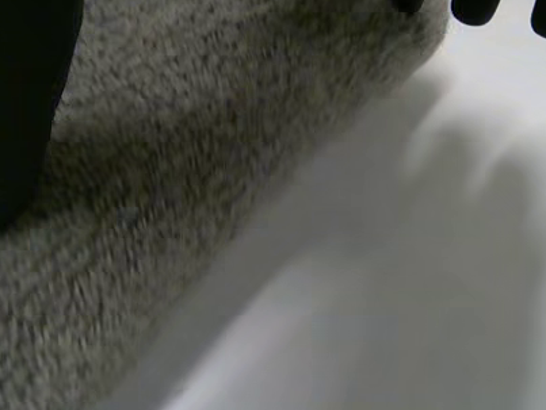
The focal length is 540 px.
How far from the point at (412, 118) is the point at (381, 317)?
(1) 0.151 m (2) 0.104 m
(2)
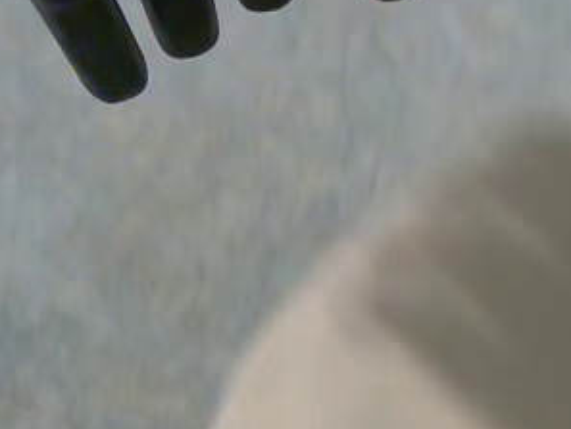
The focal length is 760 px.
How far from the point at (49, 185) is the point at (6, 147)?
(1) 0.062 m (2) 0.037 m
(2)
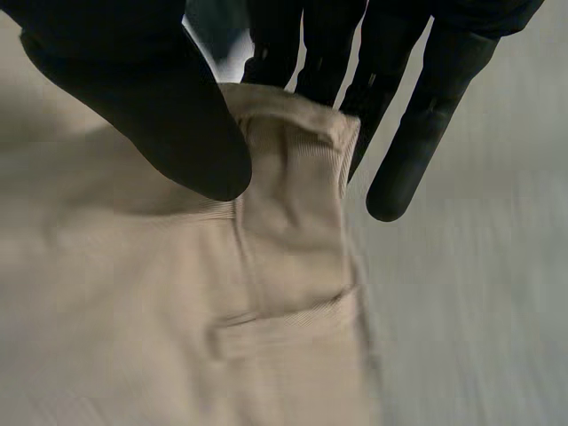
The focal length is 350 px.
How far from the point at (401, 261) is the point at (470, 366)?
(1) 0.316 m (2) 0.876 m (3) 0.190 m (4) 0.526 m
(3)
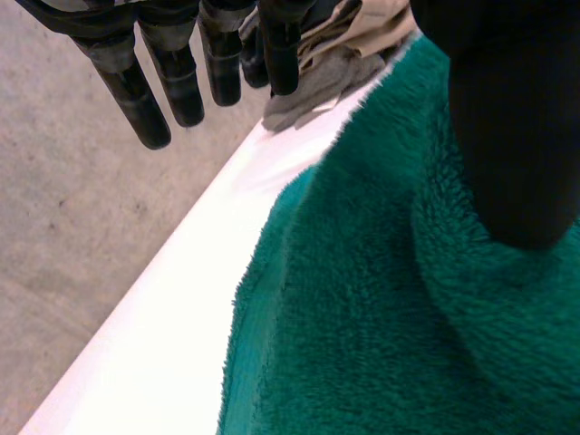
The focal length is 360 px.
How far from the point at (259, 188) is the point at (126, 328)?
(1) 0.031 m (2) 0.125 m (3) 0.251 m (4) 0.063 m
(3)
